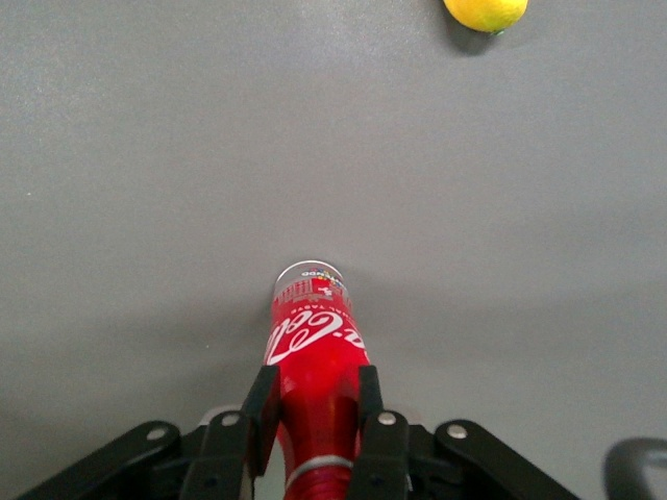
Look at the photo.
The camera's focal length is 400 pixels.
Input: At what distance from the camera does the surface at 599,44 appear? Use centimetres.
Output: Approximately 26.6 centimetres
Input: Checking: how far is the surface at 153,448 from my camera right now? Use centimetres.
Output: Approximately 9.7 centimetres
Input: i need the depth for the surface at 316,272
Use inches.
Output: Approximately 10.2 inches
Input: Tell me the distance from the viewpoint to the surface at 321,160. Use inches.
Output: Approximately 10.6 inches
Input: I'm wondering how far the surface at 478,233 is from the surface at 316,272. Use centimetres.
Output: Approximately 12.2 centimetres
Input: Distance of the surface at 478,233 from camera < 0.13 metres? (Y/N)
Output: N
